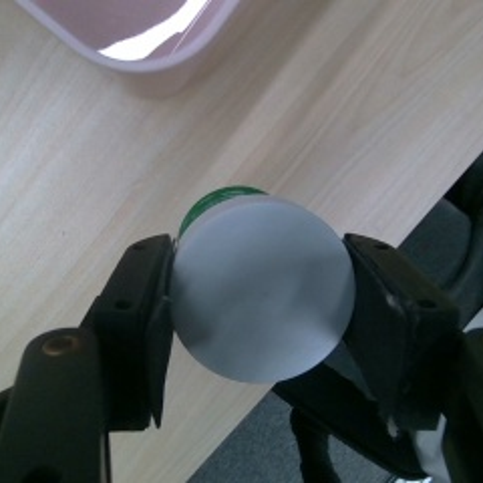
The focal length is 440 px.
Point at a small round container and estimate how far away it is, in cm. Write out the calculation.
Location: (264, 276)
Edge pixels: (244, 381), (280, 200)
Span in the image = sqrt((280 - 244)^2 + (381 - 200)^2) = 185 px
Actual span ≈ 4.0 cm
Distance = focal length * actual span / span in the image = 440 * 4.0 / 185 = 9.5 cm
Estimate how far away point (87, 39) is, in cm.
22.3
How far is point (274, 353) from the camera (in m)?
0.09
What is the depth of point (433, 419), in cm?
7.7
